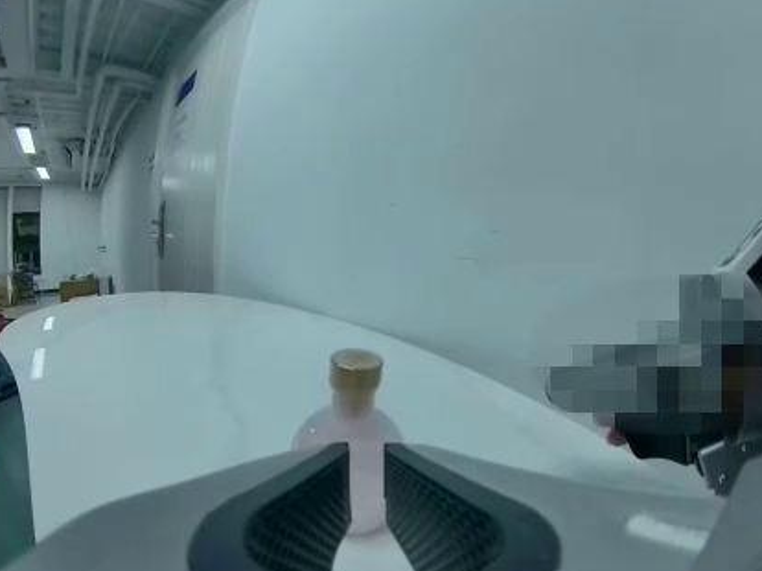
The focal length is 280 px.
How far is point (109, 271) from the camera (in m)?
3.189
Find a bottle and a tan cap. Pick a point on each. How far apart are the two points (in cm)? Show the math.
Bottle: pixel (350, 420), depth: about 14.5 cm
Tan cap: pixel (354, 371), depth: about 13.2 cm
Gap in the image plane: about 3.1 cm
Depth gap = 14.5 - 13.2 = 1.3 cm
Straight-line distance = sqrt(gap in the image plane^2 + depth gap^2) = sqrt(3.1^2 + 1.3^2) = 3.4 cm
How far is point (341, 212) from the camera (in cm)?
56.8
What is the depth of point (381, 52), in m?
0.457
